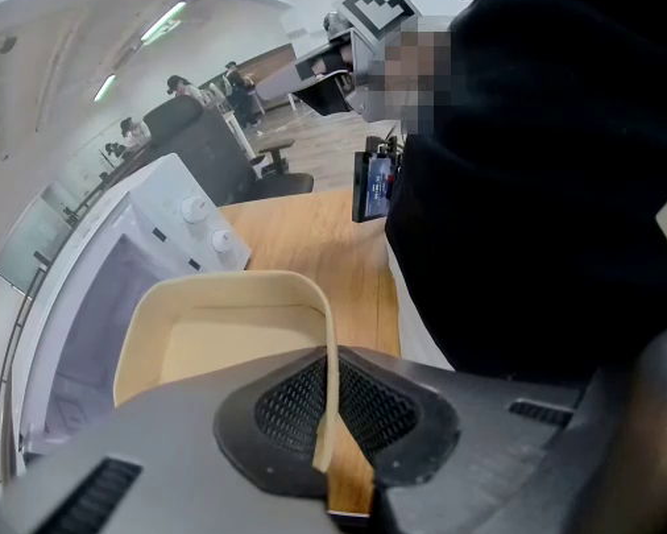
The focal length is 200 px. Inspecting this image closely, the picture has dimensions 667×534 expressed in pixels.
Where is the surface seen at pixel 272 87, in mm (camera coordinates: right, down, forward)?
(-70, -203, 169)

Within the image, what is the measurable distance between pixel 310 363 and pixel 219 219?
1.023 feet

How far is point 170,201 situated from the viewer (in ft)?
0.71

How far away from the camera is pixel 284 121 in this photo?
315.2cm

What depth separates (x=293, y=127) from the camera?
2850mm

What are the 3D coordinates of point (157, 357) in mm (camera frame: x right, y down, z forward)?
(-158, 86, 138)

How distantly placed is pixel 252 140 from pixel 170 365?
150.84 inches

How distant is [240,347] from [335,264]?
0.23 meters

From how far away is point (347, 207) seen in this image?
0.42 meters

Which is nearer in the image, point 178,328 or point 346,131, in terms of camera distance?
point 178,328

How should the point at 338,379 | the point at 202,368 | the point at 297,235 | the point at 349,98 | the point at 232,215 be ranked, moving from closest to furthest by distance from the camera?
the point at 338,379
the point at 202,368
the point at 349,98
the point at 297,235
the point at 232,215

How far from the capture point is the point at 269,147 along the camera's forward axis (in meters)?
1.04

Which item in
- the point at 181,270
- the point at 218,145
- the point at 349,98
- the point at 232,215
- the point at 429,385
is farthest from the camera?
the point at 218,145

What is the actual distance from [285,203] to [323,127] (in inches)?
110.38

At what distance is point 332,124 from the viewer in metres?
2.53

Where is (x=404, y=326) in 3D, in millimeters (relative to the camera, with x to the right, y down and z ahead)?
(99, 85, 268)

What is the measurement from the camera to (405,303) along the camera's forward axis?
0.28m

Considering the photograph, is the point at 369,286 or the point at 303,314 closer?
the point at 303,314

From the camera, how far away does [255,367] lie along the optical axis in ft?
0.28

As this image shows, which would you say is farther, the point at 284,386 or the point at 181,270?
the point at 181,270

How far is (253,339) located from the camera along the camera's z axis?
146mm

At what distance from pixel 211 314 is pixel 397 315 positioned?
0.771 ft

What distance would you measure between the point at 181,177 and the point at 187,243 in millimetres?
99
